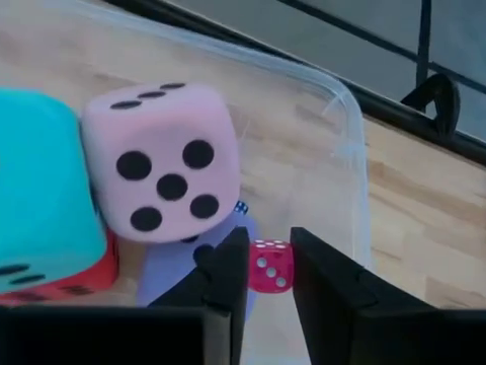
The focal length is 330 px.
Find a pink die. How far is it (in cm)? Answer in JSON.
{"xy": [160, 142], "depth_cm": 16.7}
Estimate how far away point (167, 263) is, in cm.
21.4
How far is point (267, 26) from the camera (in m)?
1.727
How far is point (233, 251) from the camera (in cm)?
8.4
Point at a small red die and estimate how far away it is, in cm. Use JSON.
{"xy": [270, 251], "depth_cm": 9.6}
